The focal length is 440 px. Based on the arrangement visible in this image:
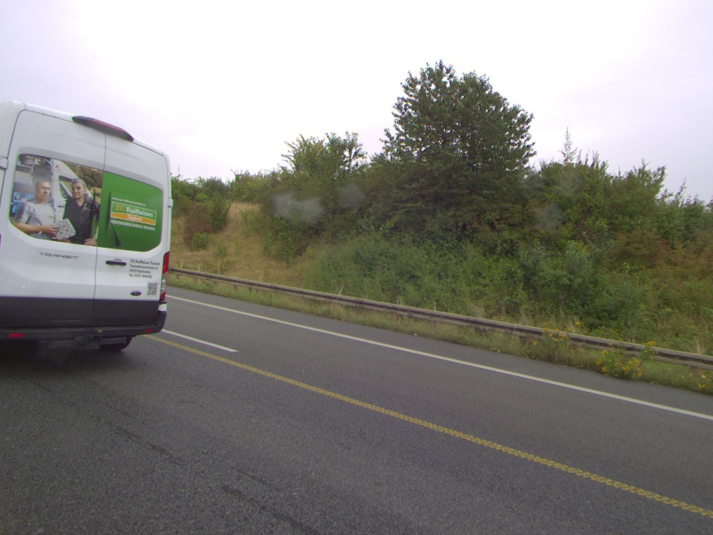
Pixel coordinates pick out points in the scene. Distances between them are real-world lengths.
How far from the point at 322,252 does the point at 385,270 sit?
3.58 metres

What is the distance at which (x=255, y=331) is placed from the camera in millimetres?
9779

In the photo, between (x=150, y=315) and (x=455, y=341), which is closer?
(x=150, y=315)

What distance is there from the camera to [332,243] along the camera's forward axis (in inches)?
934

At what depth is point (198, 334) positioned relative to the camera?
28.0ft

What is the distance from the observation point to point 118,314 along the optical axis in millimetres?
4981

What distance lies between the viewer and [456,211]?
2066 cm

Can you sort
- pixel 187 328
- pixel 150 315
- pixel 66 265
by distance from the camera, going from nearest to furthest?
pixel 66 265 → pixel 150 315 → pixel 187 328

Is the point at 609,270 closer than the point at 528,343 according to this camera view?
No

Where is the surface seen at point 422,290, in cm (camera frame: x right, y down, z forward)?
(245, 81, 1613)

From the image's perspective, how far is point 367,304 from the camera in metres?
14.8

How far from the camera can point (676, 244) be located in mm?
17165

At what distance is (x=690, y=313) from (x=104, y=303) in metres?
16.1

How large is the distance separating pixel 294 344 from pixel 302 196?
68.3 feet

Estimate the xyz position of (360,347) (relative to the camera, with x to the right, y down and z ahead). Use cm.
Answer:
(9, 165, 931)

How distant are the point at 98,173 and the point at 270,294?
1247cm

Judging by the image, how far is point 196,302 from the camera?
46.3 ft

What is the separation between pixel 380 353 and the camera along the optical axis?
355 inches

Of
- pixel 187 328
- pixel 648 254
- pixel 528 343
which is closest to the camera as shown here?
pixel 187 328

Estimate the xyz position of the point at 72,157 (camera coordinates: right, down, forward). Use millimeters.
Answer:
(-2879, -1074, 4684)

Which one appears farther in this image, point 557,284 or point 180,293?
point 557,284

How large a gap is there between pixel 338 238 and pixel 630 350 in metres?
17.0

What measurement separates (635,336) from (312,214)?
19342mm
